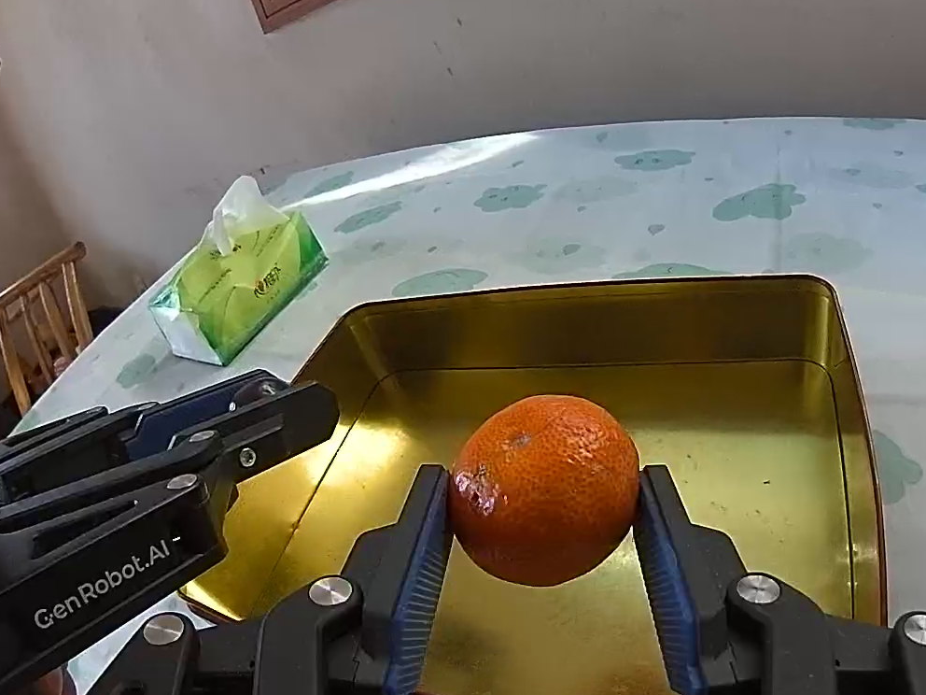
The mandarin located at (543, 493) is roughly 36 millimetres across.
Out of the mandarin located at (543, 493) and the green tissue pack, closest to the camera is the mandarin.
